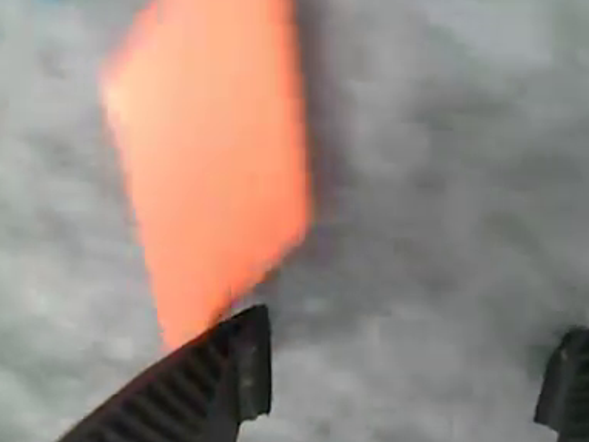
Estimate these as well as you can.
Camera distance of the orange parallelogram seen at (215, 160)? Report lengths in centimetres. 10.3 cm
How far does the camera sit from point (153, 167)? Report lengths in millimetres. 106 mm
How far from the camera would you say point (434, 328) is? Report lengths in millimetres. 119 mm
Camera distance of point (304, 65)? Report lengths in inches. 3.9 in
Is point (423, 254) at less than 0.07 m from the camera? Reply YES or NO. NO
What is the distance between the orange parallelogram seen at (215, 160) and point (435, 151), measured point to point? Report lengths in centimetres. 3.3 cm
